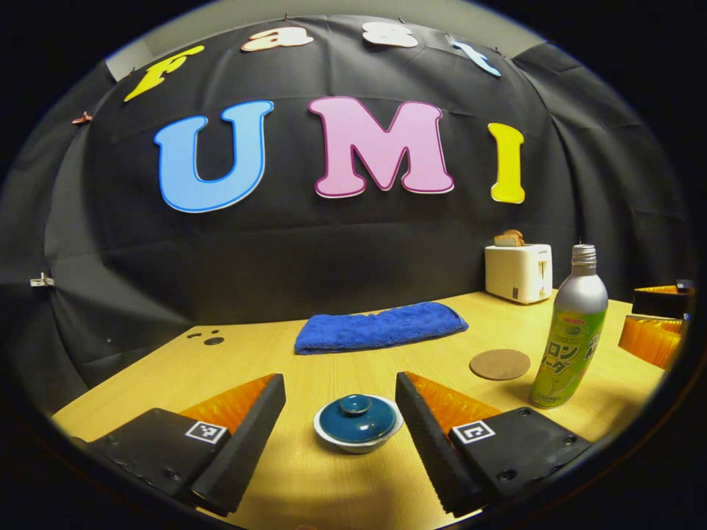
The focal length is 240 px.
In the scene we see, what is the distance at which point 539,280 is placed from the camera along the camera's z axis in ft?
1.60

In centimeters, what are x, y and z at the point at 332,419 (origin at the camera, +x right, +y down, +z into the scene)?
(-1.5, 14.2, 15.0)

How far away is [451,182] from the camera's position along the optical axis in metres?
0.58

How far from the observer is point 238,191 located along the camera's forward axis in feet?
1.55

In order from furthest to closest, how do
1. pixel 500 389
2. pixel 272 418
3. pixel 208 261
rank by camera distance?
pixel 208 261 → pixel 500 389 → pixel 272 418

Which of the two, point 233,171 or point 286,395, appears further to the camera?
point 233,171

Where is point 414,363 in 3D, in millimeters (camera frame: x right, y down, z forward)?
(102, 180, 340)

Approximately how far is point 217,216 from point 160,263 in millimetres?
228

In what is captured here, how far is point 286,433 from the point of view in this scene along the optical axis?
0.616ft

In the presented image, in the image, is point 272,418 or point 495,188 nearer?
point 272,418

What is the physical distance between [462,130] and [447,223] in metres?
0.36

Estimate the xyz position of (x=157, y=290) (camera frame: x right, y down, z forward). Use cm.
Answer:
(-54.0, 7.9, 47.8)

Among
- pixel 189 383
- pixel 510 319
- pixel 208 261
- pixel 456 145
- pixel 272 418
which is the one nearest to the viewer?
pixel 272 418

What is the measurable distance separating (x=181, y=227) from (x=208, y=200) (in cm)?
10.7

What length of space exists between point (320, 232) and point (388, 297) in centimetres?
26.5

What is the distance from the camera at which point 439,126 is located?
54.4 cm

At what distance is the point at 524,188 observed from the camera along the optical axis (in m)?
0.63

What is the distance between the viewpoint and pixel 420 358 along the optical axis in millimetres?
355

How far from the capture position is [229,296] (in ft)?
1.78

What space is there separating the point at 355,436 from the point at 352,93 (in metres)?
0.77

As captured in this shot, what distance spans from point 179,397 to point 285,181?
0.54m

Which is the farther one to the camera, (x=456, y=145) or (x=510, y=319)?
(x=456, y=145)

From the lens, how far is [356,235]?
56.8 cm
